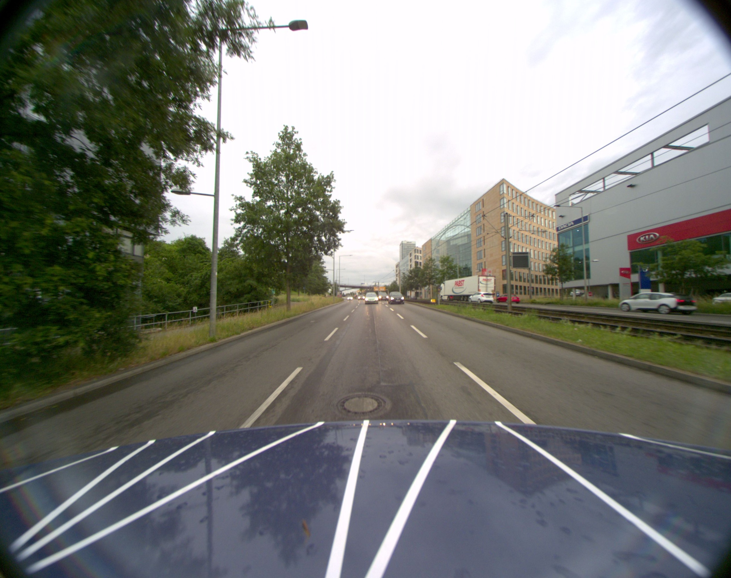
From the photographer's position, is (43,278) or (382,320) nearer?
(43,278)

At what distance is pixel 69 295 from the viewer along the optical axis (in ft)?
14.9

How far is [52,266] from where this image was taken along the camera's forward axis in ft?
14.5

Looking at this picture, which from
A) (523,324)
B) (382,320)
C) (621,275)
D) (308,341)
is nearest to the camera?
(308,341)

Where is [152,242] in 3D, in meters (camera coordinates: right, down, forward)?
(-5.03, -1.15, 6.04)

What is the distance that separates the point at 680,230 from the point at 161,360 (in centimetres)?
4533

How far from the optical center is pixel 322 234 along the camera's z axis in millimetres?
18177

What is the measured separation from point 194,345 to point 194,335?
53.9 inches

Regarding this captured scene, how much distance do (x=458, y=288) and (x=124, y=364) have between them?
1787 inches

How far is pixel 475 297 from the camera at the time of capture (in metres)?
33.1

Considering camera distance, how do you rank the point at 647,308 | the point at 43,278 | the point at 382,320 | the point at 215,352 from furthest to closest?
the point at 647,308, the point at 382,320, the point at 215,352, the point at 43,278

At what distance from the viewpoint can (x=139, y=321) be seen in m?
5.62

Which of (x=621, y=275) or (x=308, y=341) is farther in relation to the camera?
(x=621, y=275)

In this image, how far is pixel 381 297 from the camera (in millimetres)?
47885

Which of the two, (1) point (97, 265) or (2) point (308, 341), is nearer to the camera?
(1) point (97, 265)

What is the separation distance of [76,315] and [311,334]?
6.83 metres

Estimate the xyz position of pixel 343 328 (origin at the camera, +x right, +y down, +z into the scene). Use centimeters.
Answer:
(-109, 170, 1205)

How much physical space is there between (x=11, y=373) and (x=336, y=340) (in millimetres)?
6680

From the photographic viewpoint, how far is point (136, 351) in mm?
5518

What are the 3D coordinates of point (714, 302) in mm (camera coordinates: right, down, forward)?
(24323, 736, 17976)

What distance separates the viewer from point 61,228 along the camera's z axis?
4246mm

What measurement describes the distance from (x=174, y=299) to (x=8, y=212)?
32.2 metres

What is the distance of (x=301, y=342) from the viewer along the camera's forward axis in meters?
8.94
